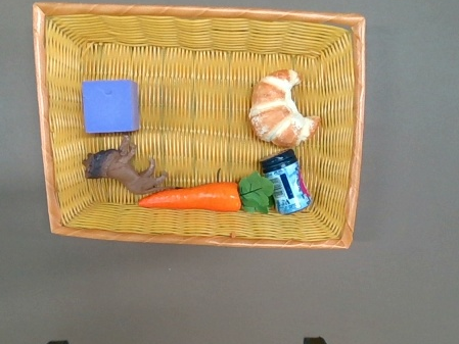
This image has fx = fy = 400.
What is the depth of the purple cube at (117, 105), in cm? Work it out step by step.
Physical span ≈ 6.7 cm
Edge pixels: (83, 107), (138, 105)
Span in the image = √((138 - 83)² + (107 - 105)²) = 55 px
Distance from the camera = focal length · physical span / span in the image = 400 · 6.7 / 55 = 48.7 cm
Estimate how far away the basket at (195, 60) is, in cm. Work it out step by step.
Physical span ≈ 39.3 cm
Edge pixels: (40, 121), (362, 131)
Span in the image = √((362 - 40)² + (131 - 121)²) = 322 px
Distance from the camera = focal length · physical span / span in the image = 400 · 39.3 / 322 = 48.8 cm
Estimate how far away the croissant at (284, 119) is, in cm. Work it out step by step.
Physical span ≈ 9.4 cm
Edge pixels: (264, 78), (297, 144)
Span in the image = √((297 - 264)² + (144 - 78)²) = 74 px
Distance from the camera = focal length · physical span / span in the image = 400 · 9.4 / 74 = 50.8 cm
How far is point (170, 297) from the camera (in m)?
0.58
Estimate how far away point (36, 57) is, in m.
0.47
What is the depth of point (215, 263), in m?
0.57
